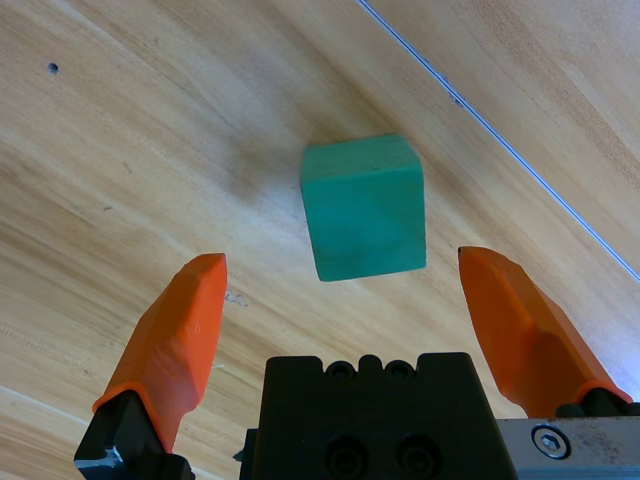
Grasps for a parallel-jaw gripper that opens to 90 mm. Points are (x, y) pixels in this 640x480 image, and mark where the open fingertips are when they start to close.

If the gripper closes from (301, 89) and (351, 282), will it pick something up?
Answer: Yes

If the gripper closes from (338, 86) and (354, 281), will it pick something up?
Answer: Yes

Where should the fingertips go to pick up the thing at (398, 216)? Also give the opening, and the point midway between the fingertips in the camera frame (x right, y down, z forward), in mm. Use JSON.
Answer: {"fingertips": [[284, 205], [436, 183]], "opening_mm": 63, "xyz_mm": [16, -20, 161]}

